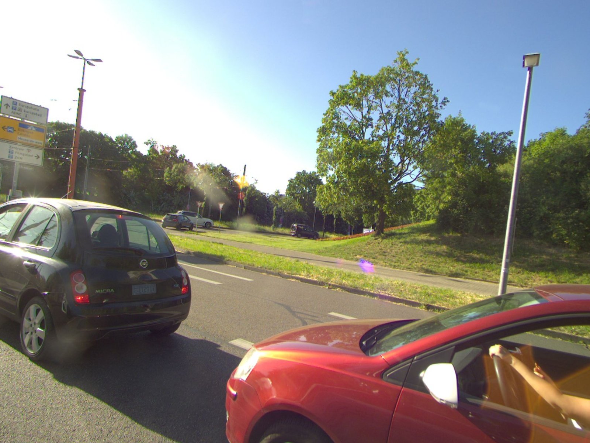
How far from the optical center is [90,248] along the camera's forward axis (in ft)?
11.3

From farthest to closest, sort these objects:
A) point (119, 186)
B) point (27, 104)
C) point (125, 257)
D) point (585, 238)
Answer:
point (119, 186) → point (27, 104) → point (585, 238) → point (125, 257)

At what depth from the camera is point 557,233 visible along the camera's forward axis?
17369 mm

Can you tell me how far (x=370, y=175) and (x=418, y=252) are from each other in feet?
16.5

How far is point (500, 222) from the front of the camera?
19614mm

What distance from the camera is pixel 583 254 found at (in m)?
16.5

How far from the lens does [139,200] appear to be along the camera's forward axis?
7084 centimetres

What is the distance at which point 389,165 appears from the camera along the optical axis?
772 inches

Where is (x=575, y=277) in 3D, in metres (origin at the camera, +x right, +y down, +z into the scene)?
(11.22, 2.15, 14.71)

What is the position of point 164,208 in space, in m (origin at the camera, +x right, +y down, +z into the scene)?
(-26.44, -2.60, 73.15)

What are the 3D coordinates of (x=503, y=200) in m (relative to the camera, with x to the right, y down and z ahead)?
(11.41, -1.11, 20.16)

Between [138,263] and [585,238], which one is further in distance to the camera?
[585,238]

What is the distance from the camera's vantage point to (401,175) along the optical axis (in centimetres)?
2414

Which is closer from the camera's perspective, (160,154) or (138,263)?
(138,263)

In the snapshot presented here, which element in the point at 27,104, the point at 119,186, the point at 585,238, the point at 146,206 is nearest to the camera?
the point at 585,238

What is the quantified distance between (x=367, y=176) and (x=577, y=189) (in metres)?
10.4

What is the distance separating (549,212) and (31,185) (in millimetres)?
75282

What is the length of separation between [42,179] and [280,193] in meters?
42.2

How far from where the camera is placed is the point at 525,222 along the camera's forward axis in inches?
749

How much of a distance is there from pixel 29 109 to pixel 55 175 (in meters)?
50.1

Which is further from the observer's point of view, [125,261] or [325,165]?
[325,165]

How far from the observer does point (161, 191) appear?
7364 centimetres

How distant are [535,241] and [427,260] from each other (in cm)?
527
